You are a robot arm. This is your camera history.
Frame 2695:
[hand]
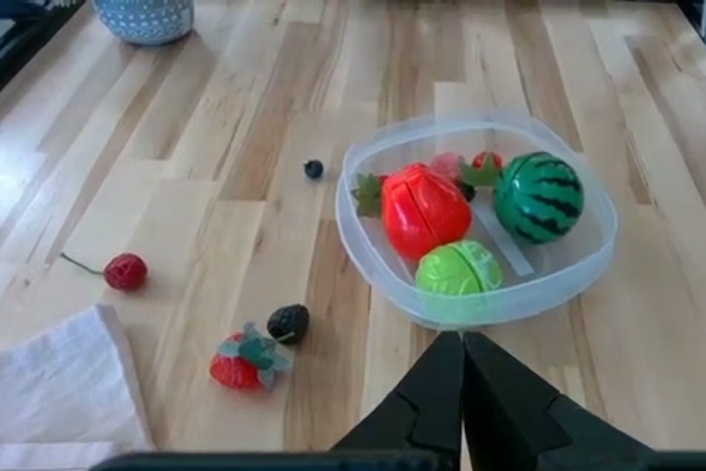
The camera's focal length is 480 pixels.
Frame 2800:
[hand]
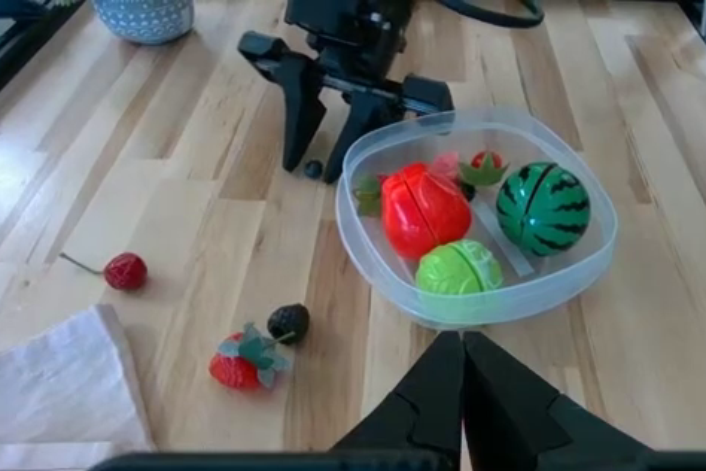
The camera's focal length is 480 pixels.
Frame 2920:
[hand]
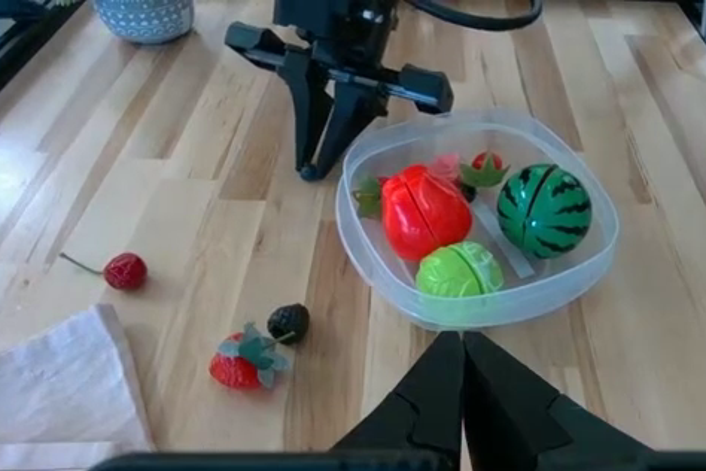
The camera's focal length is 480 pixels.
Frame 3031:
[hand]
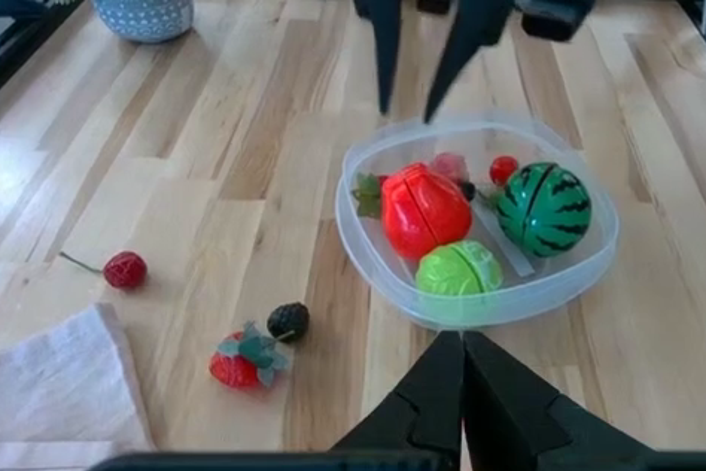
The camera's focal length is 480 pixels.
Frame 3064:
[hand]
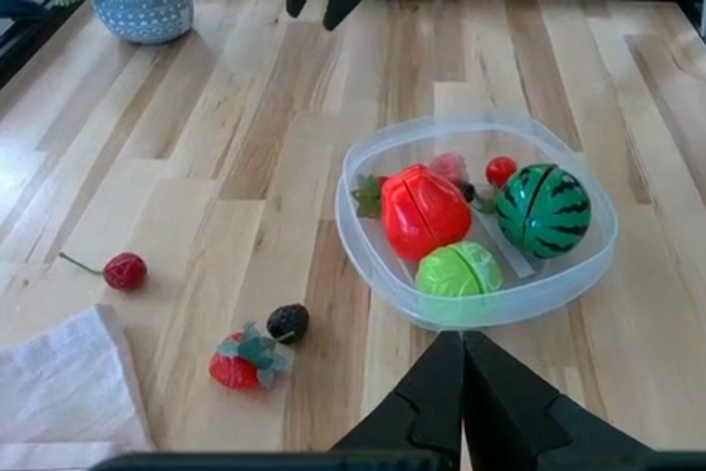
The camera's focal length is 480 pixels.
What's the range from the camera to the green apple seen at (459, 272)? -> 282mm
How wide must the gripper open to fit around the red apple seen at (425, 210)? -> 54mm
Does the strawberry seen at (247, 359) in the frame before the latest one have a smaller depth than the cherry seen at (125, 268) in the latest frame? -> yes
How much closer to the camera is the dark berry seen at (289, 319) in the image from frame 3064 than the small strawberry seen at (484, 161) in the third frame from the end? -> 62mm
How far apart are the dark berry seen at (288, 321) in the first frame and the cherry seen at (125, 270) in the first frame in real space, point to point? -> 118mm
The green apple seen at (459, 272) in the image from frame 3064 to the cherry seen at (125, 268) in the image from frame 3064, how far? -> 220mm
